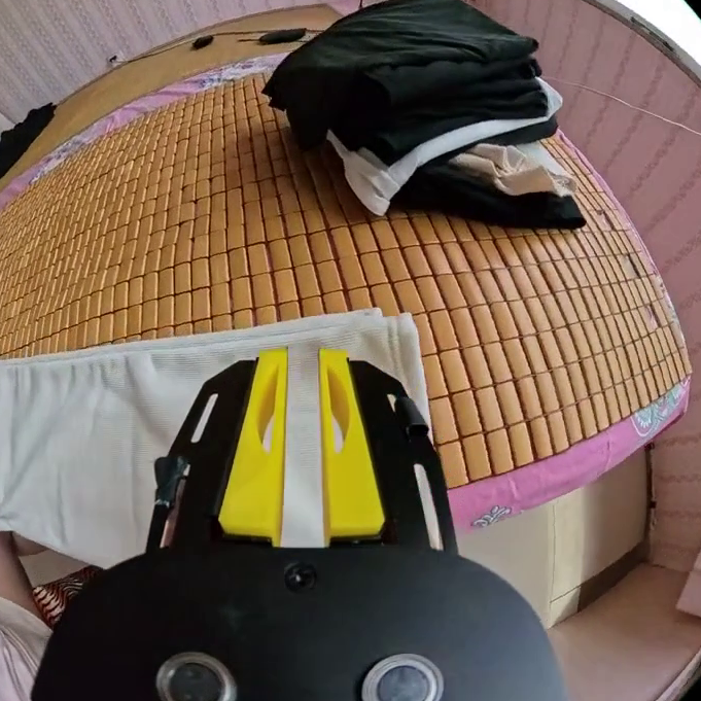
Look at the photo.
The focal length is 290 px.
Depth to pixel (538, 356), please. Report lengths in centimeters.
Somewhere near 24.6 centimeters.
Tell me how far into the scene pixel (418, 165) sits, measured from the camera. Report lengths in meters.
0.235 meters or so.
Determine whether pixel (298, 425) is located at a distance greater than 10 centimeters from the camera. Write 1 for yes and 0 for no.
1
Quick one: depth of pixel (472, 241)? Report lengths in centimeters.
Around 28.2 centimeters.
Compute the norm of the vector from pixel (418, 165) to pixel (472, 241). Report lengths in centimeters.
Estimated: 9.8 centimeters.
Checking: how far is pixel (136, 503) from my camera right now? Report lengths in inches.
The camera is 7.5 inches from pixel (136, 503).
